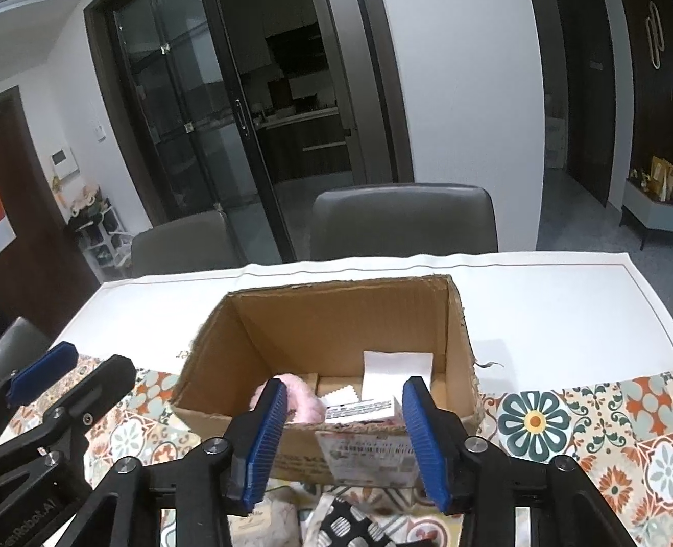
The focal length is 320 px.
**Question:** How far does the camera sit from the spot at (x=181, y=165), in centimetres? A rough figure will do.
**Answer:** 160 centimetres

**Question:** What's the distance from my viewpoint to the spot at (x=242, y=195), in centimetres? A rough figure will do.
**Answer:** 167 centimetres

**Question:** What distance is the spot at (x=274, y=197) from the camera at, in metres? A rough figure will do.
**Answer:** 1.63 metres

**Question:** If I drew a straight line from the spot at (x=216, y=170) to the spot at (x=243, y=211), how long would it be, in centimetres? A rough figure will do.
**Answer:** 29 centimetres

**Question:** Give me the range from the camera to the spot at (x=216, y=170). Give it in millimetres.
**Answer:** 1592 millimetres

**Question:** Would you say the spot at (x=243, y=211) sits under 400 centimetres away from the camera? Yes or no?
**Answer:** yes

